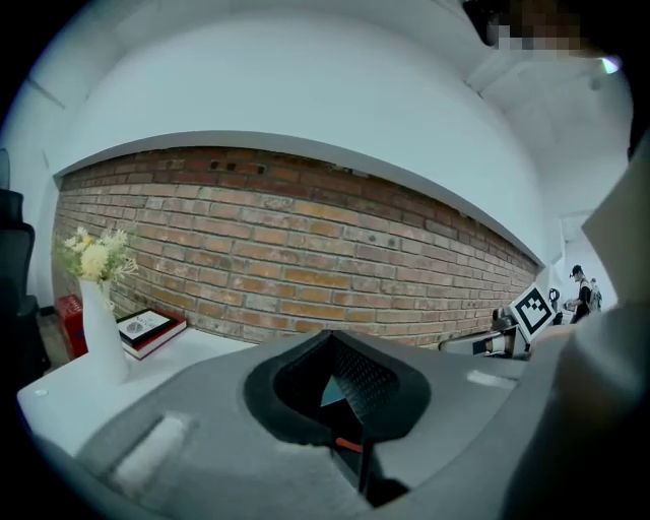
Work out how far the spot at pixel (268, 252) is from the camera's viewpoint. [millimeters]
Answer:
499
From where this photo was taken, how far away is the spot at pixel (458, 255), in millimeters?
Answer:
642
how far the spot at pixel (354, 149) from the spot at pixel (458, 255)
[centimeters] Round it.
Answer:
71
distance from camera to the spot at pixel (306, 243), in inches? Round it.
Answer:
20
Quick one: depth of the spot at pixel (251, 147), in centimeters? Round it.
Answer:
43
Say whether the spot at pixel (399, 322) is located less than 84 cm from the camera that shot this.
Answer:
Yes
